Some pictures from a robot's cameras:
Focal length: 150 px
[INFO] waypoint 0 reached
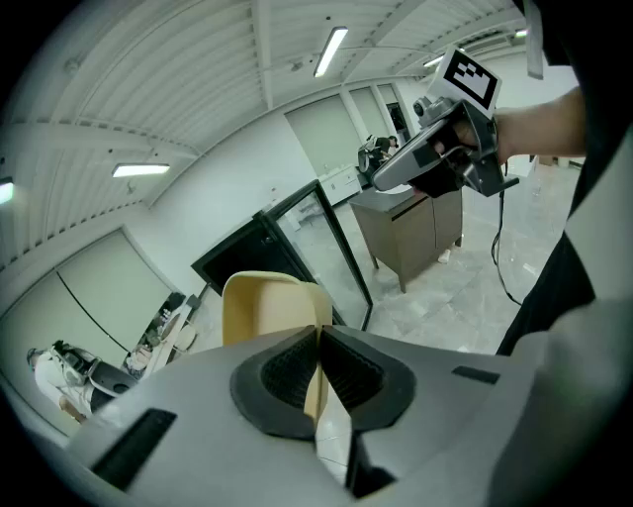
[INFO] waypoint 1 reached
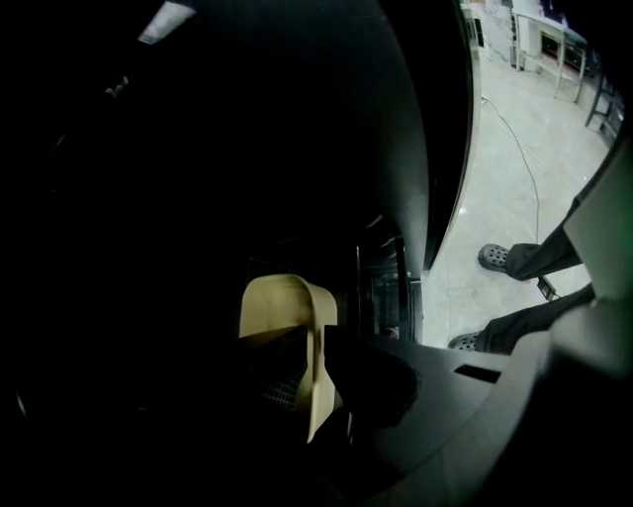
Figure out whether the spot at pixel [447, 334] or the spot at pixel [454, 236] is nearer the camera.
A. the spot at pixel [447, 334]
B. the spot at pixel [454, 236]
A
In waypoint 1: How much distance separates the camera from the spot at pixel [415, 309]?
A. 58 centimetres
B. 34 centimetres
A
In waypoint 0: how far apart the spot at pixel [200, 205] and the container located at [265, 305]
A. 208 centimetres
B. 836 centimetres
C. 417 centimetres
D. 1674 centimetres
C
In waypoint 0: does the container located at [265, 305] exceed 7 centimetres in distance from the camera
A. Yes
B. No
A
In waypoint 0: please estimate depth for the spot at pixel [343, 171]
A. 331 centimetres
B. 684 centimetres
A
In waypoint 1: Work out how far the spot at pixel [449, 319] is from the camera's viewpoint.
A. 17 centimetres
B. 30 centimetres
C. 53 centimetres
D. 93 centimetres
C
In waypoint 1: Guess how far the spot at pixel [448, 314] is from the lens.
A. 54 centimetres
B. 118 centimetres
A
